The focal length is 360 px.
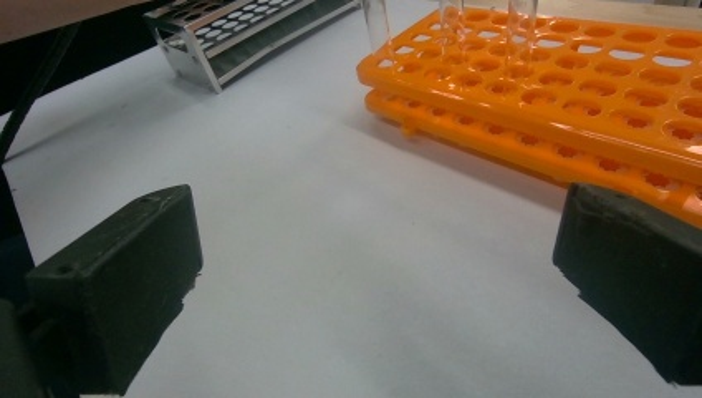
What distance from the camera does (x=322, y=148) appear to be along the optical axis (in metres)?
0.288

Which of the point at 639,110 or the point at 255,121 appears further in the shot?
the point at 255,121

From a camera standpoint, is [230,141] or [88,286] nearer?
[88,286]

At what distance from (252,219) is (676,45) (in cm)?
29.0

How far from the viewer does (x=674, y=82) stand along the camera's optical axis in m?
0.195

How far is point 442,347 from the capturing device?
0.166 metres

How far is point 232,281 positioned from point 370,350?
0.093 metres

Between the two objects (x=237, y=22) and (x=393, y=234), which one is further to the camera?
(x=237, y=22)

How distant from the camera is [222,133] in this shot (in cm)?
33.1

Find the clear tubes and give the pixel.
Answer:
[451, 29]

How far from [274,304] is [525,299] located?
13.0 centimetres

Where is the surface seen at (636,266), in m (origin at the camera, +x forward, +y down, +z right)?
(0.067, 0.013, 0.054)

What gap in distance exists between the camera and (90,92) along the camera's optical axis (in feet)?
1.516

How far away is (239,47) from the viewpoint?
396 millimetres

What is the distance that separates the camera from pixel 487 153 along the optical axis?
23.3 cm

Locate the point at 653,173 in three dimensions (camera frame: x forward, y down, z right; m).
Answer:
(0.179, -0.013, 0.151)

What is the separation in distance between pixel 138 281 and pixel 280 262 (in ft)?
0.502

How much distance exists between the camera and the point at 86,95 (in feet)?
1.493
